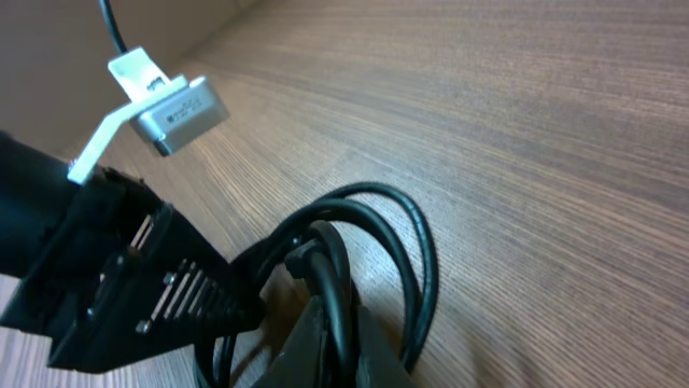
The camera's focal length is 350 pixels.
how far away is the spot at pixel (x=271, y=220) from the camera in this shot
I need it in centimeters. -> 27.0 cm.
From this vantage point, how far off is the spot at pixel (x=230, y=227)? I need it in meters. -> 0.286 m.
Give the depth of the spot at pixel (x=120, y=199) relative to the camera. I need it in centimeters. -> 14.2 cm.
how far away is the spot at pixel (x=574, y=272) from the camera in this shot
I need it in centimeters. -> 15.7 cm.
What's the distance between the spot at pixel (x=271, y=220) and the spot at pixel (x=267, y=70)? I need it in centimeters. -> 27.6 cm.
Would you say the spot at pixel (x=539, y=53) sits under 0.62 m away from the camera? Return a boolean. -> True
